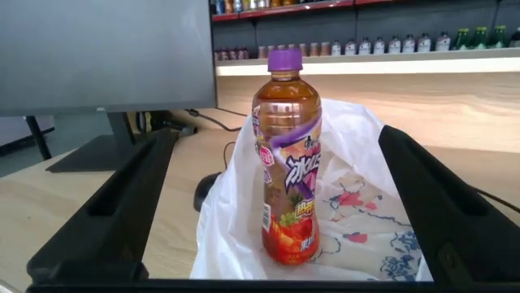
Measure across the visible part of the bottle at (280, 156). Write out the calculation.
Physical span ≈ 5.5 cm
Edge pixels: (259, 156), (320, 156)
Apparent span = 320 - 259 = 61 px
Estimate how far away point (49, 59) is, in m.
0.55
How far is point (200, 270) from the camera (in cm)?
23.1
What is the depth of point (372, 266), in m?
0.27
